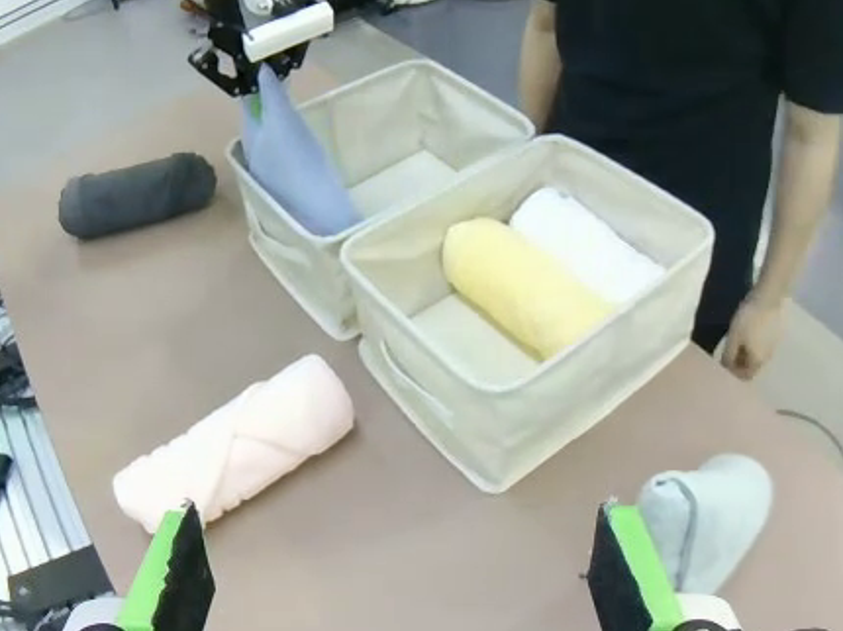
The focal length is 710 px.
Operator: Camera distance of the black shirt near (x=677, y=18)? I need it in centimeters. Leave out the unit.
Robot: 61.8
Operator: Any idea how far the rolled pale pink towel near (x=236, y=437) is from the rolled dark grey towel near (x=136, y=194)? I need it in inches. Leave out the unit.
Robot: 16.4
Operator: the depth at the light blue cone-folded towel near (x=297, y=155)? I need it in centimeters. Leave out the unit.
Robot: 71.0
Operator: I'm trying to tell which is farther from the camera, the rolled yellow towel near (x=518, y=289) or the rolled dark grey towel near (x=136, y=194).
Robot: rolled dark grey towel
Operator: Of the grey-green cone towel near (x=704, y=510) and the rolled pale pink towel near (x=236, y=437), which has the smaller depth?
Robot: grey-green cone towel
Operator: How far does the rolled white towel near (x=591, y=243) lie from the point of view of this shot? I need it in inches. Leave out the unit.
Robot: 26.9
